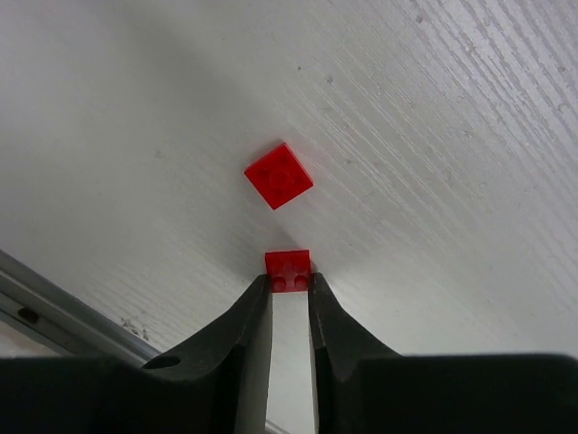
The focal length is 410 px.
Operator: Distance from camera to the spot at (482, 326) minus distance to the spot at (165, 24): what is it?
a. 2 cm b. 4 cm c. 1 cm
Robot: b
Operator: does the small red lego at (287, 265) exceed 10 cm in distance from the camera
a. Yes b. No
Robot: a
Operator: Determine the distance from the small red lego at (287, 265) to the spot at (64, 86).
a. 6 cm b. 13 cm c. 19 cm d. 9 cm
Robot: d
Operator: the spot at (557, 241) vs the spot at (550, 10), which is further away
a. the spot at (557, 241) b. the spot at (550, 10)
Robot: a
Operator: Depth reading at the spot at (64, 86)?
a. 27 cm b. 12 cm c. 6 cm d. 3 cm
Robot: b
